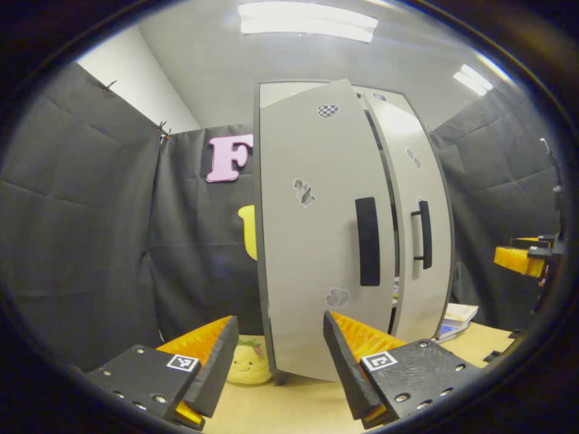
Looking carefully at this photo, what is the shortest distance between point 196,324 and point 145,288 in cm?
39.7

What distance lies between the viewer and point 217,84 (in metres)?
2.010

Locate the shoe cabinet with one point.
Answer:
(341,96)

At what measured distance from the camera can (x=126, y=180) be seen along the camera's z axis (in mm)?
755

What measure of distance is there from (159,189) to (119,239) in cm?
45.5

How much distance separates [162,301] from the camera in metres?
0.884

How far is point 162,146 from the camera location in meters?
1.039

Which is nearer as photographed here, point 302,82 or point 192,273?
point 302,82

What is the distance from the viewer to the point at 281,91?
1.824ft

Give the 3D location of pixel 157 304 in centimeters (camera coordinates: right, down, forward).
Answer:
(-81.3, 61.5, 87.1)

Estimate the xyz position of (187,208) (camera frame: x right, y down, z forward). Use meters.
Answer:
(-0.595, -0.060, 1.012)

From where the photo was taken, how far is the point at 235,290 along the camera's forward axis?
3.190ft

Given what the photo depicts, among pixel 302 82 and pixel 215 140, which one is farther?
pixel 215 140

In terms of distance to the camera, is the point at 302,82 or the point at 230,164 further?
the point at 230,164

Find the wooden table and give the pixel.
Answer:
(281,410)

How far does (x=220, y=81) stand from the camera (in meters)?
1.956

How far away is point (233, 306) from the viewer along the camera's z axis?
957mm

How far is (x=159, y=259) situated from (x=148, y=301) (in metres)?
0.304

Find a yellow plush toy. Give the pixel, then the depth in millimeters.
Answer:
(248, 364), 473 millimeters

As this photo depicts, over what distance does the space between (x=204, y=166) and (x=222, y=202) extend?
12.18 inches

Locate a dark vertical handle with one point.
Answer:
(368, 241)
